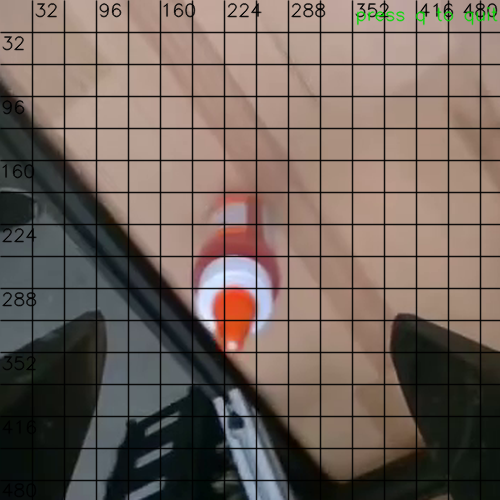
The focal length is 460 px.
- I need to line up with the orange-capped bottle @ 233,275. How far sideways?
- Left: 0.4 cm.
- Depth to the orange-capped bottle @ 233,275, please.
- 15.6 cm.
